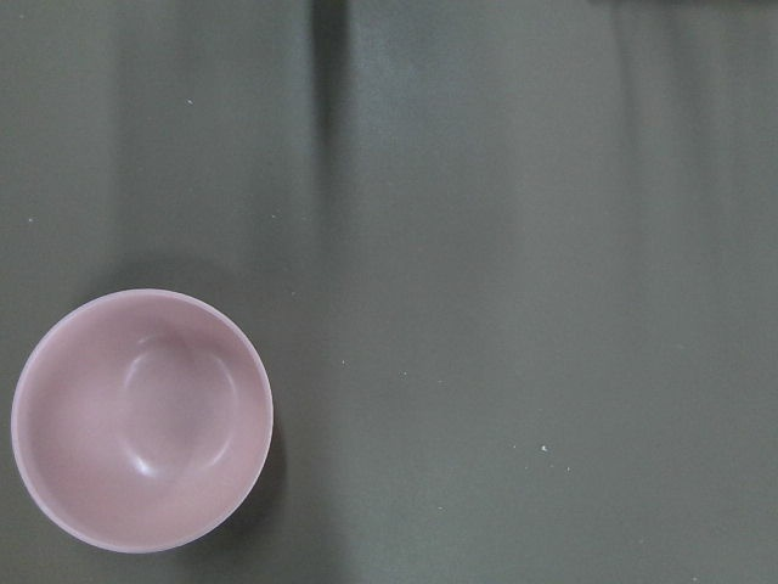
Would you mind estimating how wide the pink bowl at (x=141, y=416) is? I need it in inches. The pink bowl at (x=141, y=416) has a width of 5.3 inches.
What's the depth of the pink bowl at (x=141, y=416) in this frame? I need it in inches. In this image, the depth of the pink bowl at (x=141, y=416) is roughly 13.4 inches.
